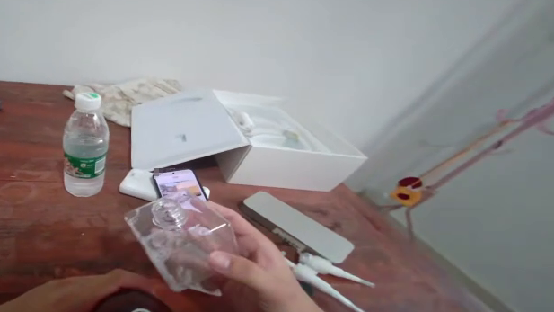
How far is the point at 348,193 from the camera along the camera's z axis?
0.724 meters

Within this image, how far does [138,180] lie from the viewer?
42.3 centimetres

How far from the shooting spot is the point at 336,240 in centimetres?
50.8

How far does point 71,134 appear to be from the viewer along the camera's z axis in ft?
0.961

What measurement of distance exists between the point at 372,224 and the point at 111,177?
1.553 ft

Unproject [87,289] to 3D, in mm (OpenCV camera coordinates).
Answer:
(-141, 146, 190)

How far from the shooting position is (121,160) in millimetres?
486

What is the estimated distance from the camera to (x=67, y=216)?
0.334m

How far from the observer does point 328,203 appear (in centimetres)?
64.6

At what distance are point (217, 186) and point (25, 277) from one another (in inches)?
14.06

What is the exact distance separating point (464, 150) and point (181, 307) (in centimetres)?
129.2

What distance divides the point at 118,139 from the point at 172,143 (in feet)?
0.482

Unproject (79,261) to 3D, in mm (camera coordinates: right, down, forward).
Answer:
(-232, 183, 295)

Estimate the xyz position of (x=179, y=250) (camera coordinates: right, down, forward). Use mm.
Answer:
(-81, 114, 247)

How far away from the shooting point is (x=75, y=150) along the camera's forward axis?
30.9 cm

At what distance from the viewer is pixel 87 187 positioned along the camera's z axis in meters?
0.376
